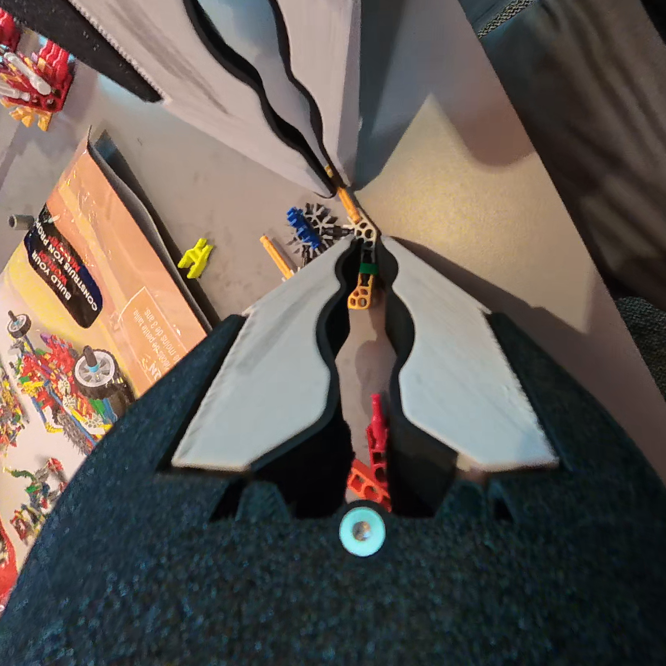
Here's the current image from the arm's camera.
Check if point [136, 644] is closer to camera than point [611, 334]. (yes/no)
Yes.
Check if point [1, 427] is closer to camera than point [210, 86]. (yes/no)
No.
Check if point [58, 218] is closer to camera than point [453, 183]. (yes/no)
No.
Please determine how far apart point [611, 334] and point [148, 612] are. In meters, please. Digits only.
0.135
